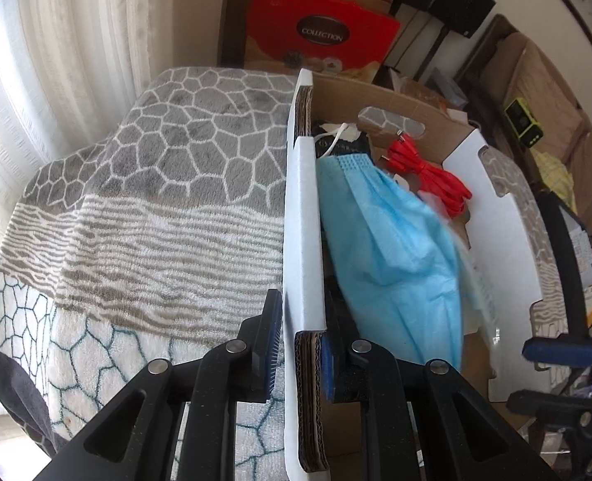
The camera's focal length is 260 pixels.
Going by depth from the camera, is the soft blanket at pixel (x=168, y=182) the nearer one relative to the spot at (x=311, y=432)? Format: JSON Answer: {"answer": false}
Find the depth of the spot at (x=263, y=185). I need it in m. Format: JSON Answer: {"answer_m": 0.180}
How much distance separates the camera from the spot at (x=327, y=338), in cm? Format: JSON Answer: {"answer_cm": 8.2}
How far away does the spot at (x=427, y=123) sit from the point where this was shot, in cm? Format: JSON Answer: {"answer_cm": 18.4}
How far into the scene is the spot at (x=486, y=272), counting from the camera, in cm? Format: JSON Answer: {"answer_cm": 17.6}
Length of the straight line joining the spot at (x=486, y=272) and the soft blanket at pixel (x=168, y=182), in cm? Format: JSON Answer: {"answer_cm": 26.7}
